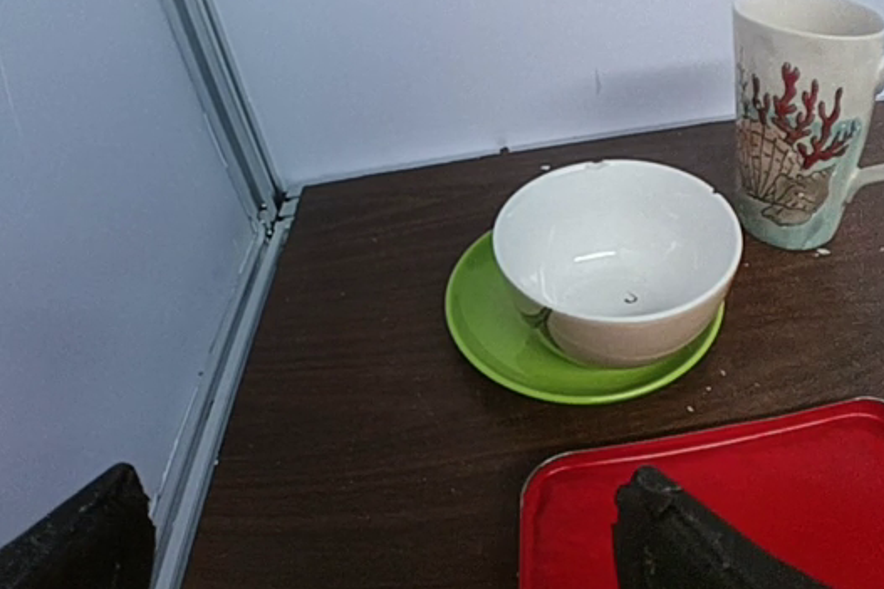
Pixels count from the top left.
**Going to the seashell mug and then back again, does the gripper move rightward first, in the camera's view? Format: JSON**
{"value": "yes"}

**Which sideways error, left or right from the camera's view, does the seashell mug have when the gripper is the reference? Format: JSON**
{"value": "right"}

